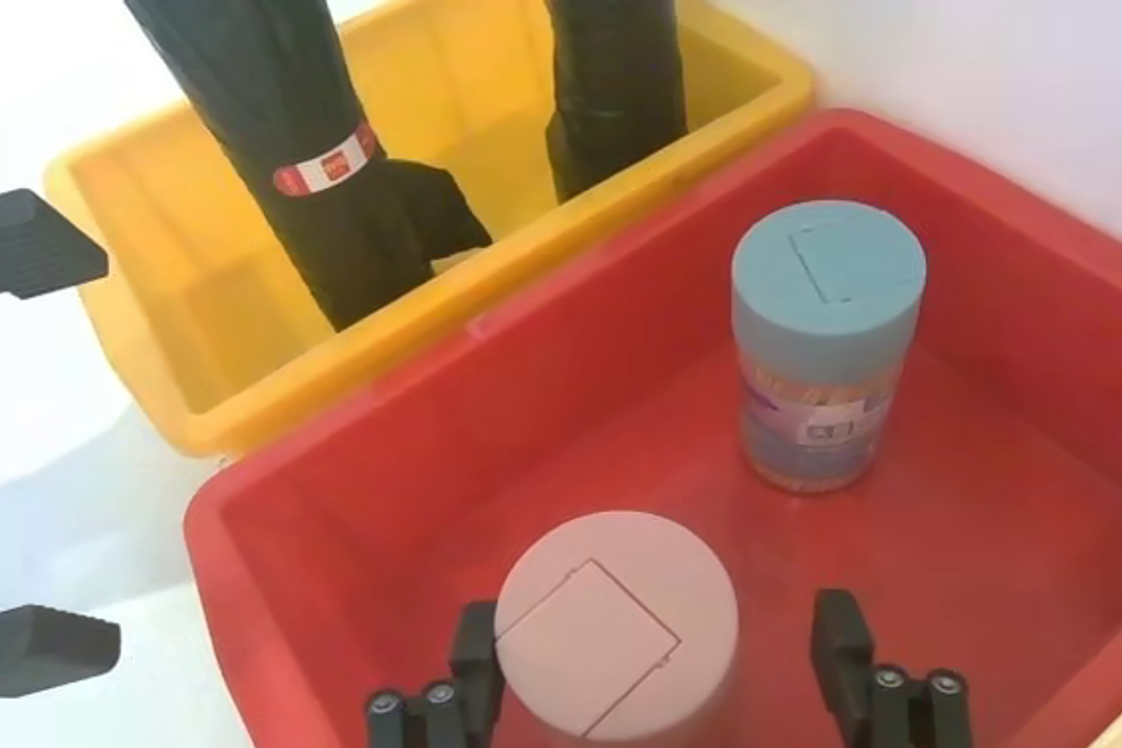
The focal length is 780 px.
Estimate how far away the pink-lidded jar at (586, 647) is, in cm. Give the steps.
Physical size: about 4.8 cm
Edges: (498, 647), (736, 647)
Size in the image = 736 - 498 = 238 px
Distance from the camera = focal length * physical size / size in the image = 780 * 4.8 / 238 = 15.7 cm
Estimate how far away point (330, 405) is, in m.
0.214
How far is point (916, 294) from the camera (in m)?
0.187
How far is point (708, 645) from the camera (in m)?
0.153
